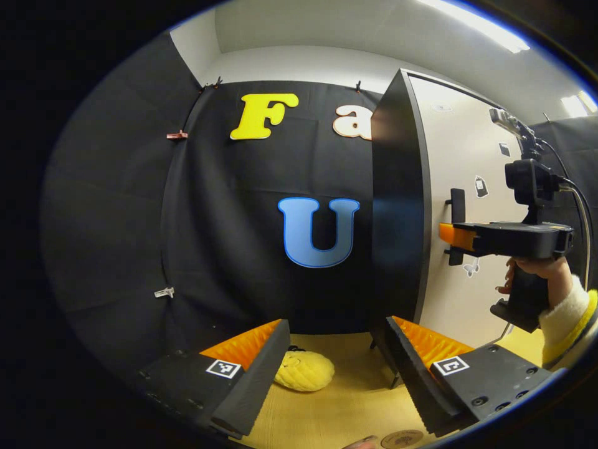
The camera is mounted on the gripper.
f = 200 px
Now find how far the handle at column 458, row 204 is from the point at column 278, row 143.
Answer:
724 millimeters.
Now find how far the point at column 362, row 153 is from the point at column 425, row 113.
Answer:
516 millimeters.
Now find how far the point at column 412, row 110 is from the point at column 433, row 207.
Answer:
236 millimeters.
Now find how far the point at column 441, row 290 is from the point at column 278, row 312.
Answer:
649 millimeters.
Could you check if the handle at column 458, row 204 is closer to the camera than 500 millimeters?
Answer:
Yes.
Compare the depth of the point at column 278, row 143 and the point at column 425, row 113; which is closer to the camera?
Answer:
The point at column 425, row 113.
Give the depth of the point at column 441, row 290 relative to the camera.
Answer:
289 millimeters.
